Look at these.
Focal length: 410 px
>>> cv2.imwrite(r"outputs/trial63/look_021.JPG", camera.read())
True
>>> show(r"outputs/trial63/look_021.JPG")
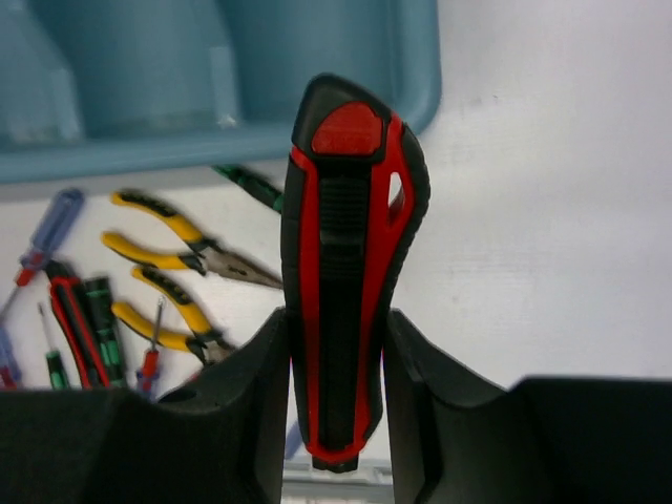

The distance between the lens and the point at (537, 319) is 31.9 centimetres.
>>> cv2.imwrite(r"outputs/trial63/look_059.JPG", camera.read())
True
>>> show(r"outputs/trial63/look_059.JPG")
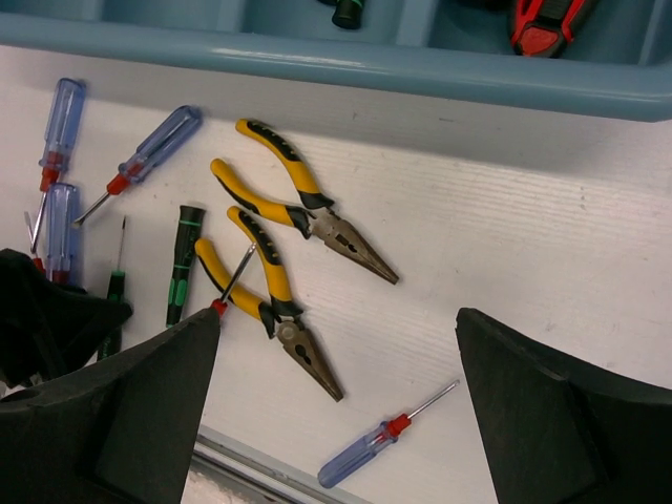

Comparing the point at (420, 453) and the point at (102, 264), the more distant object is the point at (102, 264).
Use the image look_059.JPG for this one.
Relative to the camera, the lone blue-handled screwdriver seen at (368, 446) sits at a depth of 28.2 centimetres.
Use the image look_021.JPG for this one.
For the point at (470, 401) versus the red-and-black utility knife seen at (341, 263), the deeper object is the red-and-black utility knife seen at (341, 263).
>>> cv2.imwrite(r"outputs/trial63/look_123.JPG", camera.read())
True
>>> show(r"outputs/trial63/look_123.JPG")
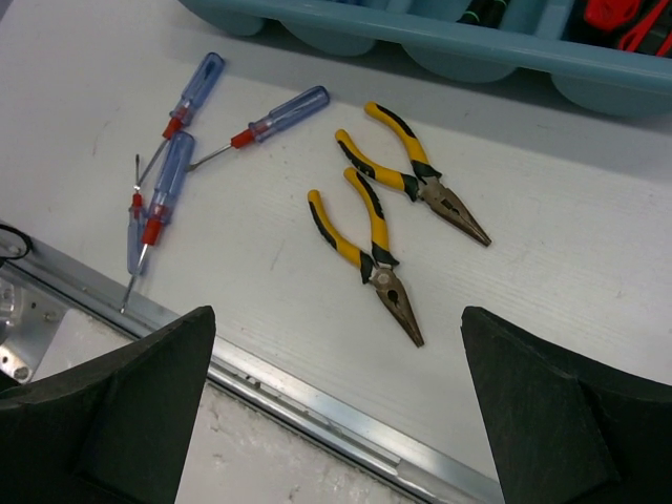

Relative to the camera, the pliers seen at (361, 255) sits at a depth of 33.8 centimetres.
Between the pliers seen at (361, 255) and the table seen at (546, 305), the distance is 14.5 centimetres.
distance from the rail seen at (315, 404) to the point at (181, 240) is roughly 20.3 centimetres
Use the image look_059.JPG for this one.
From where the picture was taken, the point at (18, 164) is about 40.0 centimetres away.
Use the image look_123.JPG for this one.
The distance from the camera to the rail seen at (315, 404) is 33.5 centimetres.
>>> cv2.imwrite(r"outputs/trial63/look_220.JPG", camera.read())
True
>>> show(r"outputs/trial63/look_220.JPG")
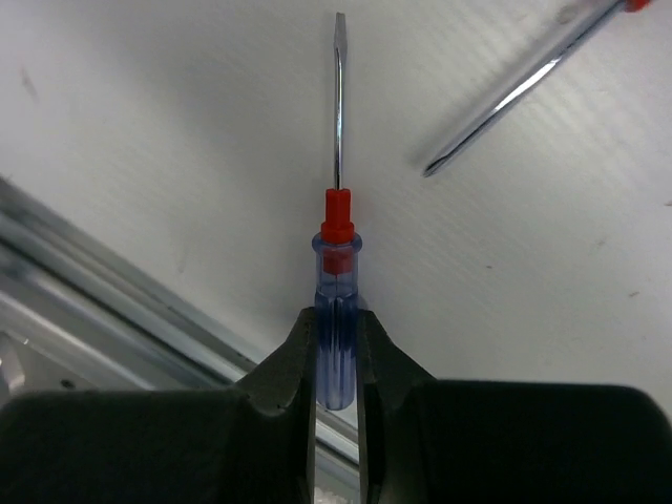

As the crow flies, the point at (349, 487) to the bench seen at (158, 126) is 16.7 centimetres.
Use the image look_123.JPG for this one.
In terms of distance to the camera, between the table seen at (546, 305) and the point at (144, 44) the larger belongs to the point at (144, 44).
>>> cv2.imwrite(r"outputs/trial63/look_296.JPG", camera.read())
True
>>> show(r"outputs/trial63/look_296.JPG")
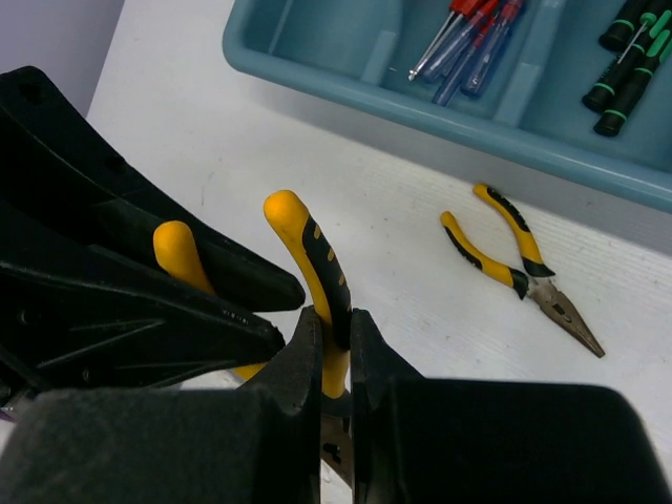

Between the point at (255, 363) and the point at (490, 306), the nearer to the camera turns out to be the point at (255, 363).
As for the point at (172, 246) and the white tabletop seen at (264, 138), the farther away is the white tabletop seen at (264, 138).
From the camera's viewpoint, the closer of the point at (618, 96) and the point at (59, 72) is the point at (618, 96).
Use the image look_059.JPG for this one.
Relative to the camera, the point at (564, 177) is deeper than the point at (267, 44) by 3.8 centimetres.
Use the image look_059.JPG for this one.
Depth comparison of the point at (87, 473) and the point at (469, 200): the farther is the point at (469, 200).
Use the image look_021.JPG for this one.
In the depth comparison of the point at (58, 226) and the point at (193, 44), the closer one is the point at (193, 44).
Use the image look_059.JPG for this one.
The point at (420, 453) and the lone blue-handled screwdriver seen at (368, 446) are 3.6 centimetres apart.
